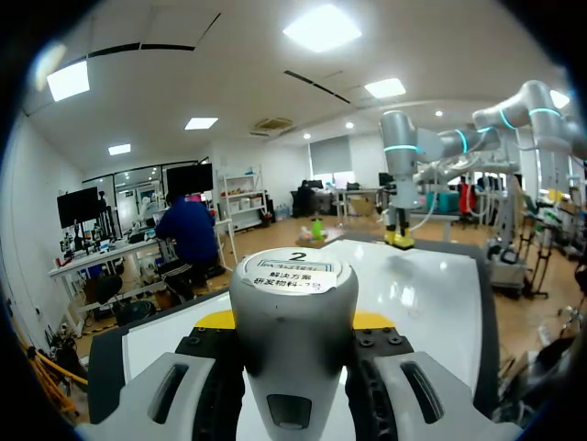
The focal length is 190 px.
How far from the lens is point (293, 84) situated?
2.36 m

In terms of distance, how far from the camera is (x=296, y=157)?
6134mm

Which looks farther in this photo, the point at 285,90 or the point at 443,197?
the point at 285,90

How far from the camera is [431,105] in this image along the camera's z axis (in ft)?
8.50

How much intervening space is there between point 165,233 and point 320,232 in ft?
7.32

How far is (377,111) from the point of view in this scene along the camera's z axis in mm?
3392

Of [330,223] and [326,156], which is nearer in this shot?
[330,223]

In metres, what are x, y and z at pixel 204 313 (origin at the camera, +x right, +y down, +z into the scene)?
(-0.225, 0.207, 0.396)

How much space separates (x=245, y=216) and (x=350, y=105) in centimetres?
377.6

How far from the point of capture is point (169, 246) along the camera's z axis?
162.0cm

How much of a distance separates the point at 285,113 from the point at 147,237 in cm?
346.4

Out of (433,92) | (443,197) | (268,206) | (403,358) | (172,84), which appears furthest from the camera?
(268,206)

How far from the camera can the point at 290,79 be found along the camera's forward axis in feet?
7.26

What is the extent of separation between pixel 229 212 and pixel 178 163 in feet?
8.12

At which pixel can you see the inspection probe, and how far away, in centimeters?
(291, 289), 6.3 centimeters

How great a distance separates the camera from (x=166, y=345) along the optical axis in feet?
0.88

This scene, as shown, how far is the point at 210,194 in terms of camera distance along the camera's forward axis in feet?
15.40

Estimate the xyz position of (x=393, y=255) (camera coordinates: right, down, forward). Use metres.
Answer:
(0.330, 0.099, 0.617)
